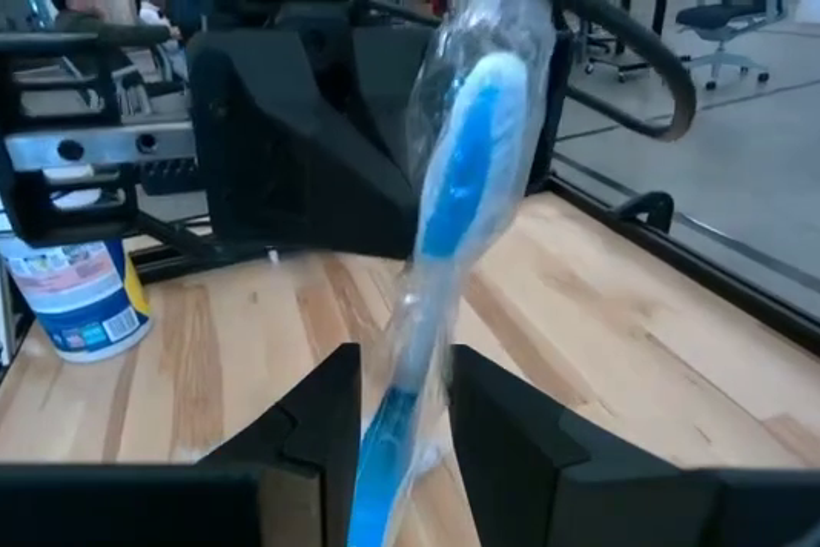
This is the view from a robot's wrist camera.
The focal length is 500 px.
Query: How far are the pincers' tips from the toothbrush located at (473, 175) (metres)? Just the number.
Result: 0.05
